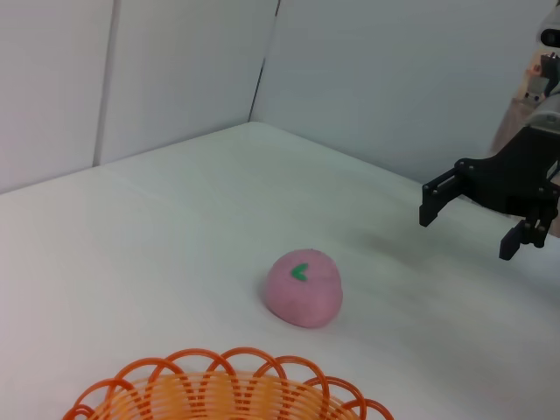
How do pixel (234, 178) and pixel (282, 14) compare, which is closer to the camera?

Pixel (234, 178)

What is the true 3D distance from pixel (234, 178) to pixel (378, 394)? (in metres)

0.343 m

Quick sanity check: pixel (556, 280) more than 0.5 m out from the camera?

Yes

